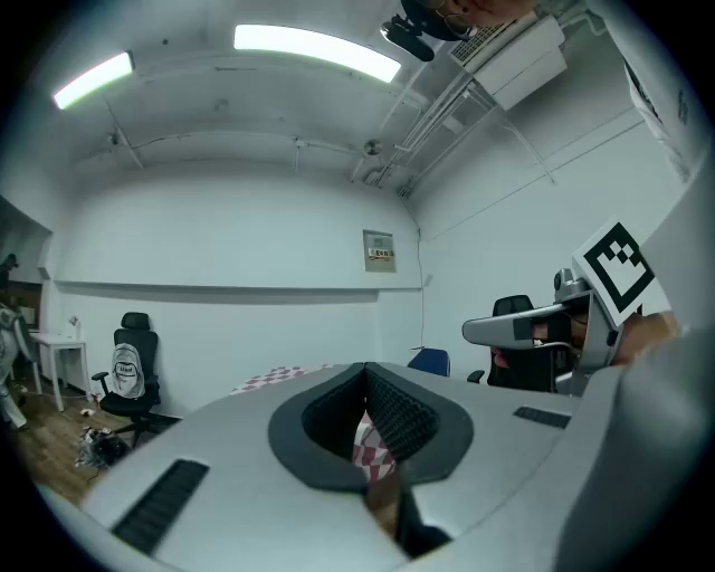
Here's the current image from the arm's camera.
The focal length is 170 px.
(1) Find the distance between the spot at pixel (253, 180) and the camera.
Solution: 153.5cm
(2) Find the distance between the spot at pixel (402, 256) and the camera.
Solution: 223.1cm
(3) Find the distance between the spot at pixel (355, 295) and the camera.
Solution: 198.7cm
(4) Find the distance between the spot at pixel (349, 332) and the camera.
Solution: 185.0cm
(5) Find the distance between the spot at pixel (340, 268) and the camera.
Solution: 179.4cm
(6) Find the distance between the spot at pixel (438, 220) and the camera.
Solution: 207.2cm
